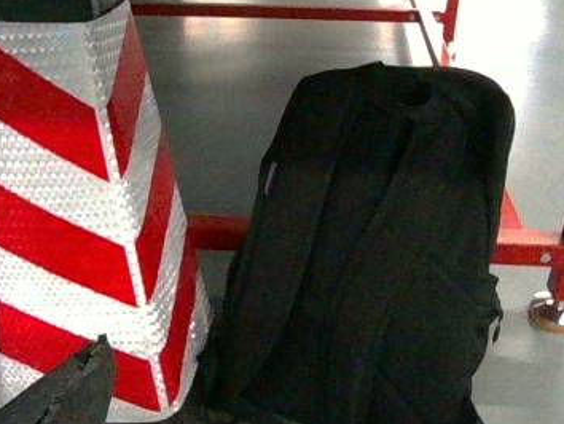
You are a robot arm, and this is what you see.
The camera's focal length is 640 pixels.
Where along the depth axis is the black backpack at (372, 279), counting from the camera (cm)? Answer: 66.8
How far from the camera would you say pixel (115, 133) is (cm)? Answer: 56.2
Could you check which is nearer to the camera, pixel (67, 249) or pixel (233, 373)? Answer: pixel (67, 249)
Compute the norm of the vector from pixel (311, 235) to the black backpack at (372, 279). Measure in cm. Answer: 8.0
